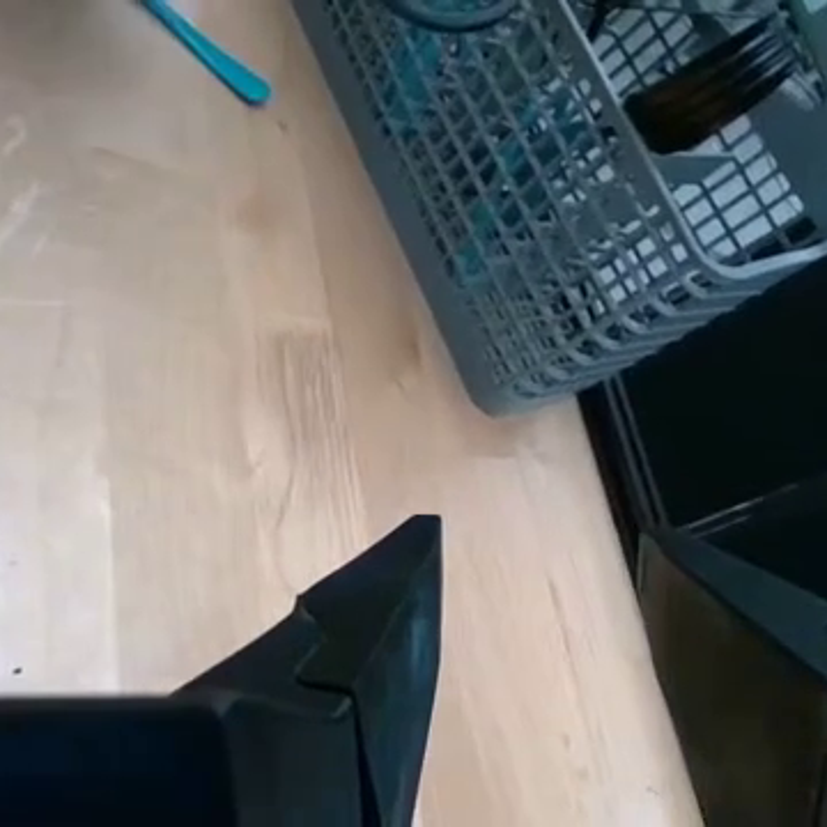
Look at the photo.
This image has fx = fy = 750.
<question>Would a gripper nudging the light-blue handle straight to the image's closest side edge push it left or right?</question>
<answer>left</answer>
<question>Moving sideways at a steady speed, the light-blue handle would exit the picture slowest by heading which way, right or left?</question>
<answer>right</answer>
